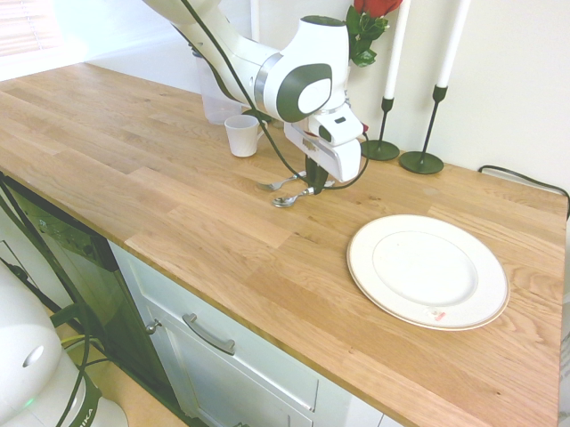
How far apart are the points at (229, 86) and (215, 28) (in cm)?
9.2
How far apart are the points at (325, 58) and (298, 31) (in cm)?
5.4
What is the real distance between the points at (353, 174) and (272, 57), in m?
0.245
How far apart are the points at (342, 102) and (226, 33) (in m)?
0.215
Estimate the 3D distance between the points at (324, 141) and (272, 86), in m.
0.156
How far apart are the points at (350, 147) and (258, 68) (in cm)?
20.1
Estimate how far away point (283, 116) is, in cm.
50.8
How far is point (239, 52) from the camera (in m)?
0.525
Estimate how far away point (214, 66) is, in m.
0.525
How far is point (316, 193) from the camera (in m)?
0.750
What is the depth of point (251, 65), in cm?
50.9
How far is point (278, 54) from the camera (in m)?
0.499
